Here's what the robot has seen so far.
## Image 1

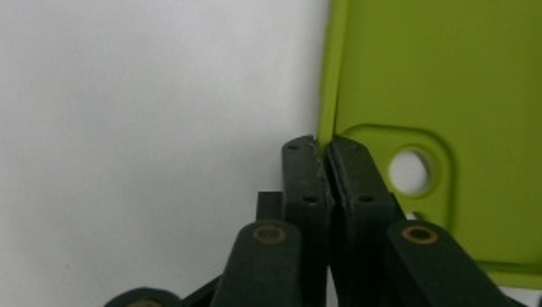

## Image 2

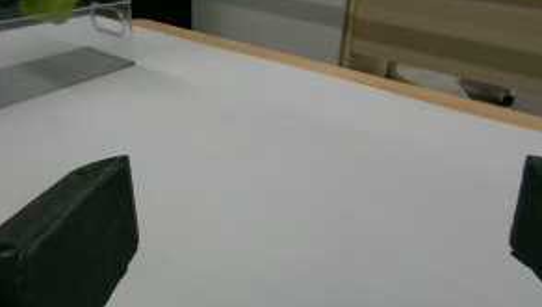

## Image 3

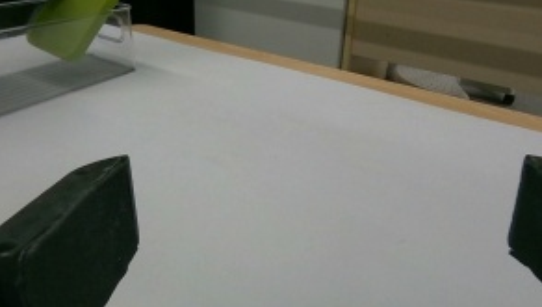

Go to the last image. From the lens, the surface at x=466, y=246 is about 23.7 cm away.
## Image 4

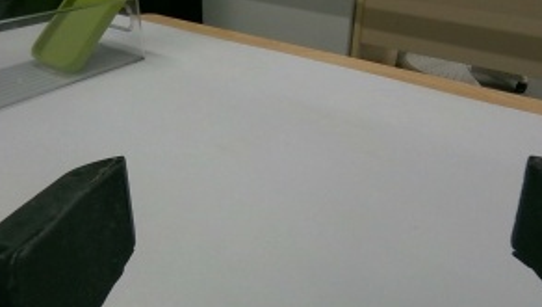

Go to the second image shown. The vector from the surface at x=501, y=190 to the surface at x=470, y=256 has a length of 8.4 cm.
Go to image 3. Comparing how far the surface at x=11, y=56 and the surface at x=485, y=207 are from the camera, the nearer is the surface at x=485, y=207.
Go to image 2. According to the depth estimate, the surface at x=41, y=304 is 6.4 cm from the camera.
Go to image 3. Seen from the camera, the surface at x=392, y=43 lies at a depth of 144.7 cm.
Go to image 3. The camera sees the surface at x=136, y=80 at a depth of 45.1 cm.
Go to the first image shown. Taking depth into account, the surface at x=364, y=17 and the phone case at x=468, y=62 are 2.6 cm apart.
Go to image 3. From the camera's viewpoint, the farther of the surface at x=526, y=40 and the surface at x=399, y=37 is the surface at x=399, y=37.
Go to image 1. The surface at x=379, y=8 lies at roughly 9.4 cm from the camera.
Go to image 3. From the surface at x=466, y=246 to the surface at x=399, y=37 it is 132.2 cm.
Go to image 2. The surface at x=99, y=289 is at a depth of 8.1 cm.
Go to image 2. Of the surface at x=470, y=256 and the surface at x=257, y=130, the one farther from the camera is the surface at x=257, y=130.
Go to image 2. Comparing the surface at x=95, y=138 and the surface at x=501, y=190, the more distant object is the surface at x=95, y=138.
